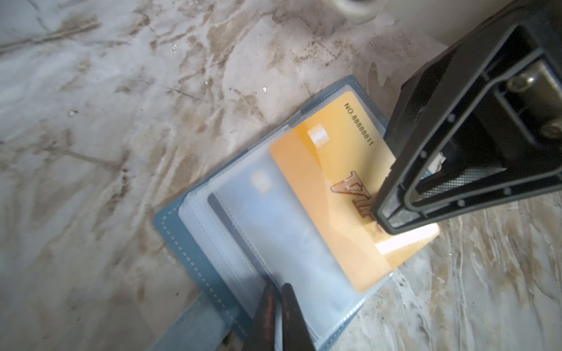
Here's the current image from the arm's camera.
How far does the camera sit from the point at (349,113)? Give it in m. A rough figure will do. 0.11 m
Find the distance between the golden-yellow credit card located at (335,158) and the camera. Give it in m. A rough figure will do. 0.10 m
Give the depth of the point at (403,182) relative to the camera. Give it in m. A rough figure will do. 0.09 m
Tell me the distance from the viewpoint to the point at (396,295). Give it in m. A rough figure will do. 0.12 m
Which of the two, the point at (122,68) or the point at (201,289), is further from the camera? The point at (122,68)
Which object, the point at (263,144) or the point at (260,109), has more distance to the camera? The point at (260,109)
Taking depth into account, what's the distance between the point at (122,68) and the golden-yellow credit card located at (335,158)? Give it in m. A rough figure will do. 0.13 m
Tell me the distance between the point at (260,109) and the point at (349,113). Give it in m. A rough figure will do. 0.05 m
